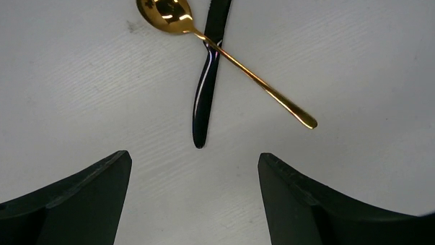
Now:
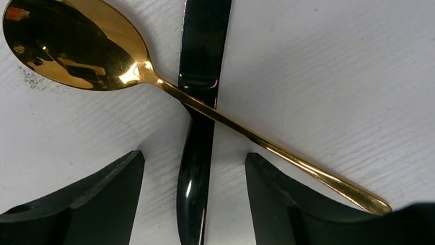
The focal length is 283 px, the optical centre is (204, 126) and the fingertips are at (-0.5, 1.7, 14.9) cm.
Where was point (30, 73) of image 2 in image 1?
[133, 21]
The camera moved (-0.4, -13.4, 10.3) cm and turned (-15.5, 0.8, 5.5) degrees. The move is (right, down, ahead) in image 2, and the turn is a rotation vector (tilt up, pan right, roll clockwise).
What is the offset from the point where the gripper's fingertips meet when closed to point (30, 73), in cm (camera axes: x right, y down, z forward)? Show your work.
In image 1: (133, 21)
Lens distortion: small
Corrected for the turn = (133, 21) rotated by (15.5, -0.8, -5.5) degrees = (102, -70)
Shift in y = -70 − 73 = -143 px
Pixels from centre = -70 − 126 = -196 px
Depth = (focal length × move down − pixels from centre × move ahead) / shift = (283 × (-13.4) − (-196) × 10.3) / (-143) = (-3792.2 − (-2018.8)) / (-143) = -1773.4 / (-143) = 12.4 cm
Right of the camera = (x − centre x) × depth / focal length = (30 − 204) × 12.4 / 283 = -7.6 cm
Down from the camera = (y − centre y) × depth / focal length = (73 − 126) × 12.4 / 283 = -2.3 cm
From the fingertips = (right, down, depth) − fingertips = (-7.6, -2.3, 12.4) − (-0.5, 1.7, 14.9) = (-7.1, -4.0, -2.5) cm
If I closed now, would that point be between the fingertips? no
